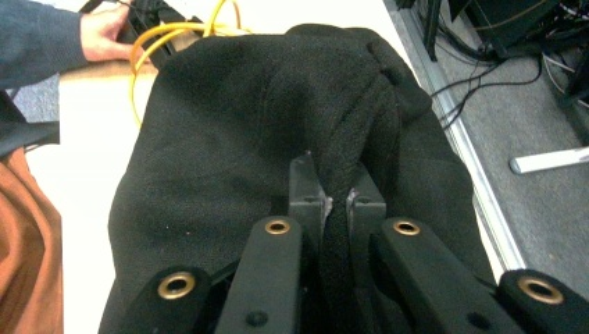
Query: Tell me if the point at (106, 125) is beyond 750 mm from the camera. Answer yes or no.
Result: No.
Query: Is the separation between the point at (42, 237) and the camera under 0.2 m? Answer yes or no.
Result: No.
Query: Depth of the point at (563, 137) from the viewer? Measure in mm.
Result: 1465 mm, roughly.
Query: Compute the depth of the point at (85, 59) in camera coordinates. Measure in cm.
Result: About 42.3 cm.
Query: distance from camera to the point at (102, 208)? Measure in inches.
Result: Its depth is about 15.9 in.
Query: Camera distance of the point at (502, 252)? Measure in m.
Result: Estimated at 1.177 m.
